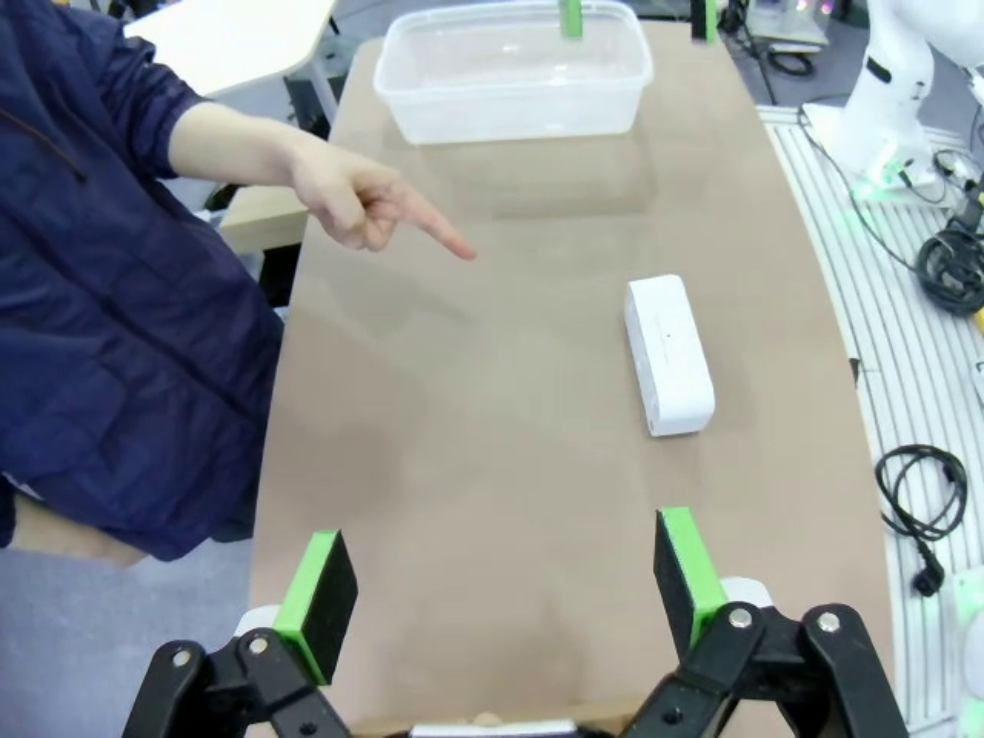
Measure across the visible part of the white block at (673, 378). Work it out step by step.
Actual size ≈ 13.9 cm
Edges: (652, 278), (686, 433)
Apparent size = √((686 - 652)² + (433 - 278)²) = 159 px
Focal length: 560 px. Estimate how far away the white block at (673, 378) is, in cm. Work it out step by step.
Distance = focal length · actual size / apparent size = 560 · 13.9 / 159 = 49.0 cm
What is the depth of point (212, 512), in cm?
57.6
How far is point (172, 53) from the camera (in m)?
0.926
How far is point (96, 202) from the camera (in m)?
0.387
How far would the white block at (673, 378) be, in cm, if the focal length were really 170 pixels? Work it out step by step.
Distance = focal length · actual size / apparent size = 170 · 13.9 / 159 = 14.9 cm
